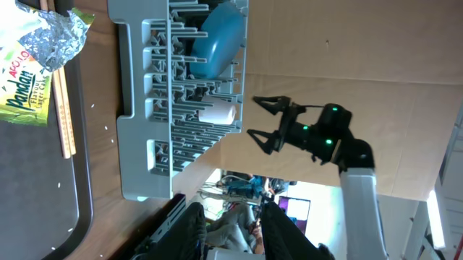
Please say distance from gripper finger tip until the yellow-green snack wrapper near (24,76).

28.5cm.

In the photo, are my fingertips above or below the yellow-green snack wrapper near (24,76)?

Below.

